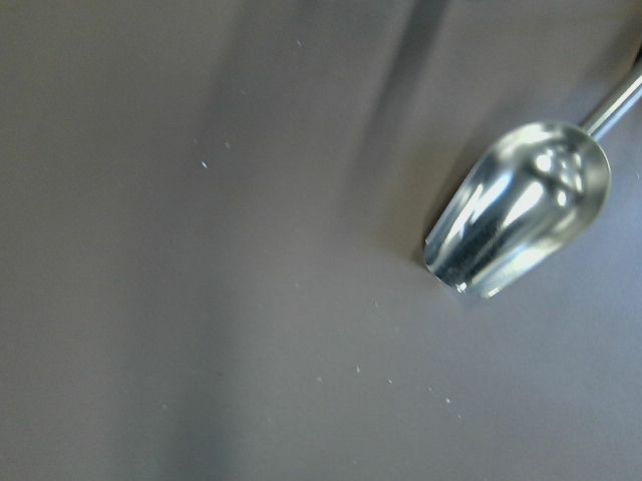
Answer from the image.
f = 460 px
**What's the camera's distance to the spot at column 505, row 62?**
around 0.370 metres

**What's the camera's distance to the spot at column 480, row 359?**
around 0.387 metres

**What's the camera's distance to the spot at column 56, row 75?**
around 0.343 metres

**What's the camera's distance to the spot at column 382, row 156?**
around 0.367 metres

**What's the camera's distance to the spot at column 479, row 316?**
around 0.384 metres

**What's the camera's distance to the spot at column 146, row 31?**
around 0.346 metres

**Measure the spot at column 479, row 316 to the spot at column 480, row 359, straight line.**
around 0.037 metres

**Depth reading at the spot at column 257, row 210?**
around 0.363 metres

